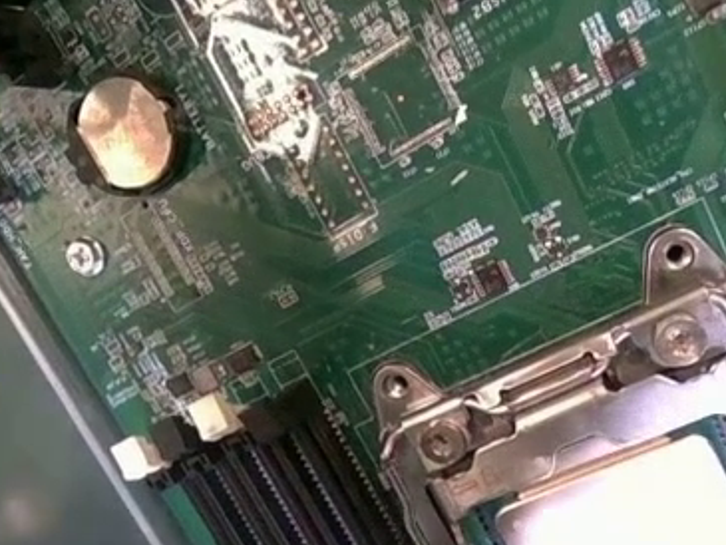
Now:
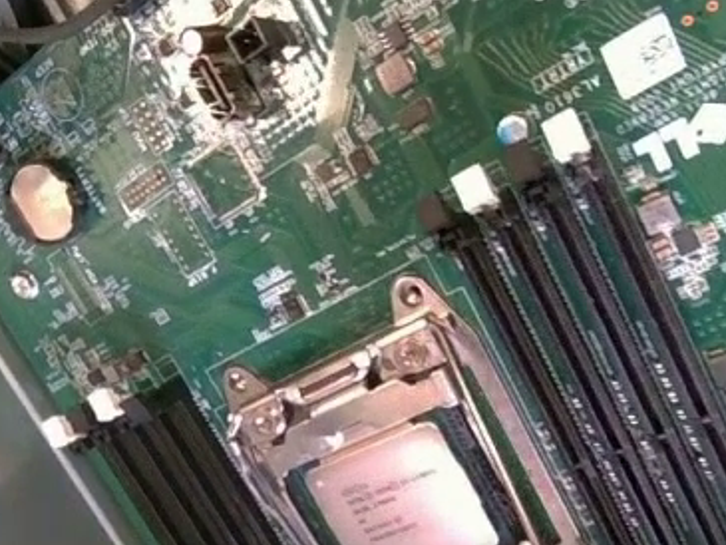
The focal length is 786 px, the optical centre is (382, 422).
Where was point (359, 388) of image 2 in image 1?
[594, 389]
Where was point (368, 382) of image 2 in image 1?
[607, 381]
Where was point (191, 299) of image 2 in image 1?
[334, 271]
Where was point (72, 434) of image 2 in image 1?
[155, 462]
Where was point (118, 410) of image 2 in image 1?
[232, 424]
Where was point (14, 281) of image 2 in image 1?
[70, 250]
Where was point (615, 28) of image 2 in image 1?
out of view
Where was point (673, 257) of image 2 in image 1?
out of view
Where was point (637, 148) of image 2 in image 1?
out of view
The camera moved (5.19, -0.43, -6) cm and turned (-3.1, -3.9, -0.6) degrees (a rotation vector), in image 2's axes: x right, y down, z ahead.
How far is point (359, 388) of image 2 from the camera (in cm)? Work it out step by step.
In image 1: (594, 389)
Lens distortion: small
Corrected for the turn = (594, 389) rotated by (3.1, 3.9, 0.6) degrees = (654, 348)
Disparity in x = 654 - 359 = 295 px
Pixels from centre = 654 - 382 = 272 px
Depth = (focal length · move right - pixels from centre · move ahead) / disparity = (786 · 5.19 - 272 · (-6)) / 295 = (4079.34 - (-1632)) / 295 = 5711.34 / 295 = 19.4 cm
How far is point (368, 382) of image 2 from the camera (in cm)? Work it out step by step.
In image 1: (607, 381)
Lens distortion: small
Corrected for the turn = (607, 381) rotated by (3.1, 3.9, 0.6) degrees = (668, 339)
Disparity in x = 668 - 368 = 300 px
Pixels from centre = 668 - 382 = 286 px
Depth = (focal length · move right - pixels from centre · move ahead) / disparity = (786 · 5.19 - 286 · (-6)) / 300 = (4079.34 - (-1716)) / 300 = 5795.34 / 300 = 19.3 cm
